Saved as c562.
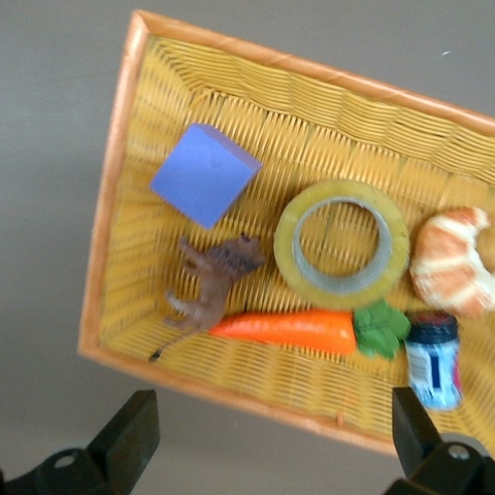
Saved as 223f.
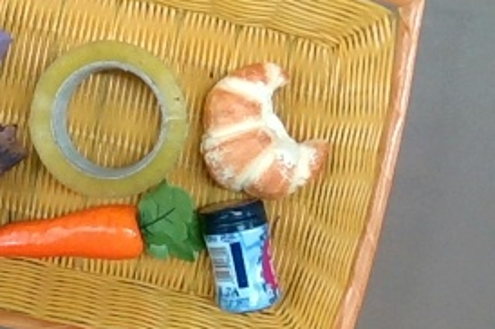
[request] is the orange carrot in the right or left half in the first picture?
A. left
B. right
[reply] B
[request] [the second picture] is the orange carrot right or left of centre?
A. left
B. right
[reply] A
